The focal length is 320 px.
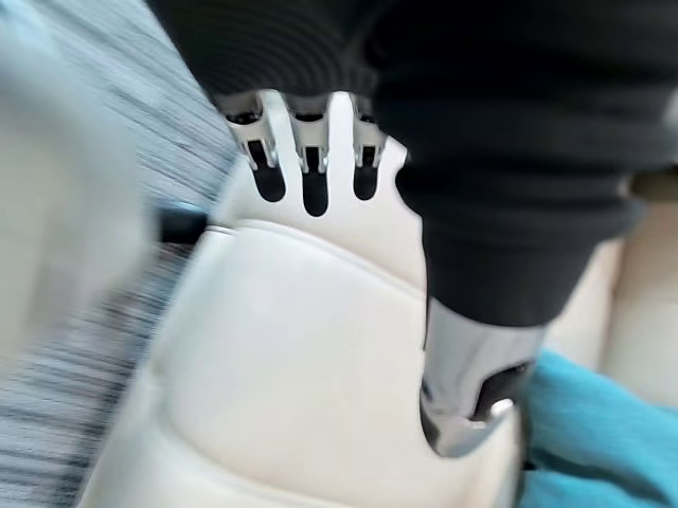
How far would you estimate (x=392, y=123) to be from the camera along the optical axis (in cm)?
6.0

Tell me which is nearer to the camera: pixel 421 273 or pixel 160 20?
pixel 160 20

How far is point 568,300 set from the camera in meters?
0.070

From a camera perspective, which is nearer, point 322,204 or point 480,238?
point 480,238

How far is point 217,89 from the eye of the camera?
0.078 metres

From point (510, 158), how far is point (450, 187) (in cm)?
1.1

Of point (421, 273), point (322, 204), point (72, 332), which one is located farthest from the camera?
point (72, 332)

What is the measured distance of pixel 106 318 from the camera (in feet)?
1.609

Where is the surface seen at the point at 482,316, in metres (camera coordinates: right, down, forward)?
(0.029, 0.012, 0.070)

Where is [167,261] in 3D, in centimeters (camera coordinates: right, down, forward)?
(-29.9, -0.2, 53.7)

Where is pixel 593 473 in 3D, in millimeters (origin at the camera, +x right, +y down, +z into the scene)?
(252, 217, 330)

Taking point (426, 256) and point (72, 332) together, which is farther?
point (72, 332)

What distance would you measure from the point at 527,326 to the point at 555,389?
38.7cm

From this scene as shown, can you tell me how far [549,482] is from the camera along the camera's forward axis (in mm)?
353

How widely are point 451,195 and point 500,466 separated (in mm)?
429

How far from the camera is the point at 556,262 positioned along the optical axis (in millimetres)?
61

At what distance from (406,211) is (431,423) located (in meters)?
0.203

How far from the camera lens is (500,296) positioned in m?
0.066

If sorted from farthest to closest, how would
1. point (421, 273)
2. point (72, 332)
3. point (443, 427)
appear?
point (72, 332), point (421, 273), point (443, 427)

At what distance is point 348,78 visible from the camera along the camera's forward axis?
0.064 m

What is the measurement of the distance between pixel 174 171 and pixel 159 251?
135 mm

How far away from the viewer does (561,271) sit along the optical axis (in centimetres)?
6.2

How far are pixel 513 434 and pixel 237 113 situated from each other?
1.451ft
